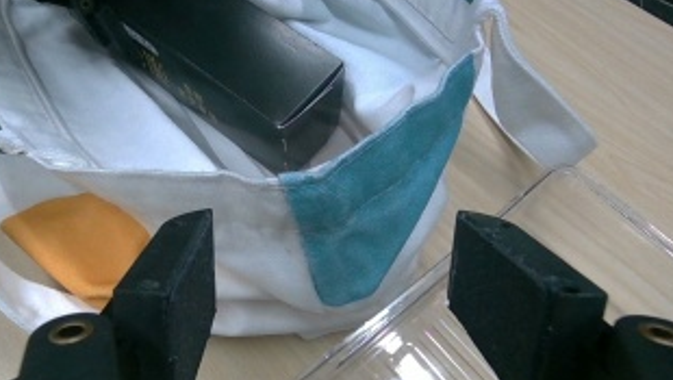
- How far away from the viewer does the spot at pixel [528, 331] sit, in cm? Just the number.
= 7.6
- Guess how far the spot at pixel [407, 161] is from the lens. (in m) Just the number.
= 0.161
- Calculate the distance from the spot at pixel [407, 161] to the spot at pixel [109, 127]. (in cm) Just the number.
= 15.2
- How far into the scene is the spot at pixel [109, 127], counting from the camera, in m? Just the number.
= 0.226
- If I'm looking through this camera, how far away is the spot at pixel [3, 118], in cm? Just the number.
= 19.8
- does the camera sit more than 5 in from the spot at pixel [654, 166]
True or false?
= True
